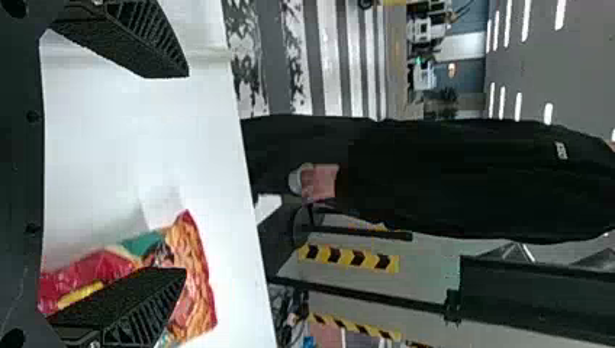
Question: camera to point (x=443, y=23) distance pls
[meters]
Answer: about 8.45 metres

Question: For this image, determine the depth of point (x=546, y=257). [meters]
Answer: about 2.26 metres

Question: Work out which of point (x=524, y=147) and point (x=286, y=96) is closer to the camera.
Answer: point (x=524, y=147)

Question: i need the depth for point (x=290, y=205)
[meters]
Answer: about 2.45 metres

